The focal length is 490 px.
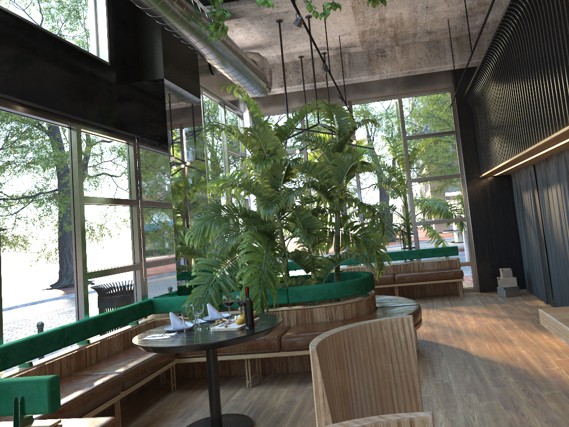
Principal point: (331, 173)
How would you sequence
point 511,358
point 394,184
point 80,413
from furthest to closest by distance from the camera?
1. point 394,184
2. point 511,358
3. point 80,413

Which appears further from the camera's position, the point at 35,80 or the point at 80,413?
the point at 35,80

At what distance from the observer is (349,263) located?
915cm

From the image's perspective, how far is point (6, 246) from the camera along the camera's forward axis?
369 cm

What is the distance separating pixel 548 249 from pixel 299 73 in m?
5.04

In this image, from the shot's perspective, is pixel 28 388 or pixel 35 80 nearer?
pixel 28 388

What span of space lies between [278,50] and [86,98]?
4202mm

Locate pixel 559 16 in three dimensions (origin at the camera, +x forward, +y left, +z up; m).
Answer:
(4.11, -1.90, 1.31)

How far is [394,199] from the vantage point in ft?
30.6

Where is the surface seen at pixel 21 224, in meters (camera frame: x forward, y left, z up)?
(3.86, 2.43, -0.39)

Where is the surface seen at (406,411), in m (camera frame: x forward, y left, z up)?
(1.51, -0.23, -0.73)

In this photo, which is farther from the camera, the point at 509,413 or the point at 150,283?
the point at 150,283

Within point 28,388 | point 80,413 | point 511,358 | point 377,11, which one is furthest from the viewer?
point 377,11

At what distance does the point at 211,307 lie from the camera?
411cm

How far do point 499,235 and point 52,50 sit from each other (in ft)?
24.1

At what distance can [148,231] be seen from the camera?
5465 millimetres

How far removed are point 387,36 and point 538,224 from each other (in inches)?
150

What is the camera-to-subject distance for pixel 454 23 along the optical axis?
7894 millimetres

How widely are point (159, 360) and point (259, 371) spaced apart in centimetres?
105

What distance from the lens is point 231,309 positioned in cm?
632

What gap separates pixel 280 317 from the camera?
3885 mm

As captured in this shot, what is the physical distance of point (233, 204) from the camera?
19.4 feet

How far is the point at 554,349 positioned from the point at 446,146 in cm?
494
